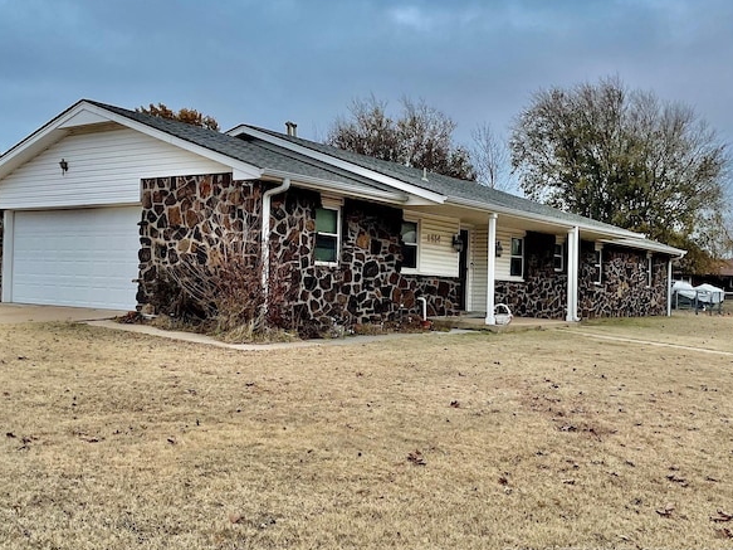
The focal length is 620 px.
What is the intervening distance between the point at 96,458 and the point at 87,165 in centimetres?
1000

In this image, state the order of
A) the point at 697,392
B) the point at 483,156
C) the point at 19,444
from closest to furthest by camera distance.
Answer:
the point at 19,444, the point at 697,392, the point at 483,156

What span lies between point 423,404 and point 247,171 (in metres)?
5.46

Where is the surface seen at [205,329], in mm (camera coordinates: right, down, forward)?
(-2581, 867, 9858)

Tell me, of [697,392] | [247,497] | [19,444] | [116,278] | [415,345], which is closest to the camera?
[247,497]

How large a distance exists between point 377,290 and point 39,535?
9996mm

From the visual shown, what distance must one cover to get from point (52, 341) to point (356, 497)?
6221mm

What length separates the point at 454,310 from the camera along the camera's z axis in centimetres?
1542

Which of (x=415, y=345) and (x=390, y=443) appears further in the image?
(x=415, y=345)

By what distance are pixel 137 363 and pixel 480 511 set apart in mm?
4900

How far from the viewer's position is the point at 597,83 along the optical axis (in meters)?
33.5

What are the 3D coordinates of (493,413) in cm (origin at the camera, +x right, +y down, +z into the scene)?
(112, 122, 548)

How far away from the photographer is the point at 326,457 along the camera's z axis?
4.05m

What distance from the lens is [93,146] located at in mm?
12266

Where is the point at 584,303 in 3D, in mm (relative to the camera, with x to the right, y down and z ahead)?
(6802, 904, 19411)

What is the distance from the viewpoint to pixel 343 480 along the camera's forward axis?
366cm

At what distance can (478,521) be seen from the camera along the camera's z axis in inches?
124

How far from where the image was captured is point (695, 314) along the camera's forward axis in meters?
25.1

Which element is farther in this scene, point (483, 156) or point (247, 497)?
point (483, 156)

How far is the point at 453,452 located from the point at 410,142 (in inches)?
1292

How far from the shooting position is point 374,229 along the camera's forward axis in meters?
12.4

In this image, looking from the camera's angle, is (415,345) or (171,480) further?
(415,345)

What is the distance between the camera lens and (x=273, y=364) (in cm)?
738
